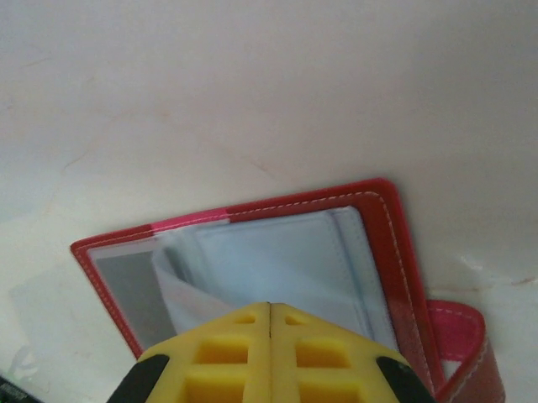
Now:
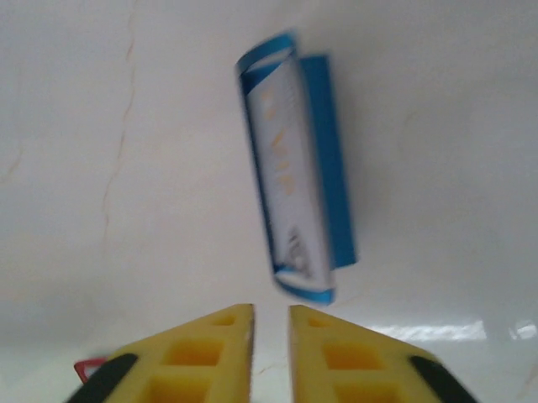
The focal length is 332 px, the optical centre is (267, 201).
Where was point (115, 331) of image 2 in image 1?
[139, 154]
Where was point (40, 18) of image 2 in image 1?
out of view
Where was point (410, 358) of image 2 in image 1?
on the gripper
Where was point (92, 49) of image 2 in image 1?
out of view
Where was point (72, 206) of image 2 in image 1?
out of view
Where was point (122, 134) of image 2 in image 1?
out of view
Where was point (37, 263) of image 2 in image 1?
out of view
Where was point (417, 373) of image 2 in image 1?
on the gripper
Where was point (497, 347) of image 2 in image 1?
out of view
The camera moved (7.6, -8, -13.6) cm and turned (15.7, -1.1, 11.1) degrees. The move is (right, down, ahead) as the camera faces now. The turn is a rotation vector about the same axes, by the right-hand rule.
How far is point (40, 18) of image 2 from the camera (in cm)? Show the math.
In image 1: out of view, so can't triangulate
Depth ≈ 23.7 cm
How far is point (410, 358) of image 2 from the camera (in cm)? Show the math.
In image 1: it moves with the camera, so can't triangulate
Depth ≈ 6.3 cm
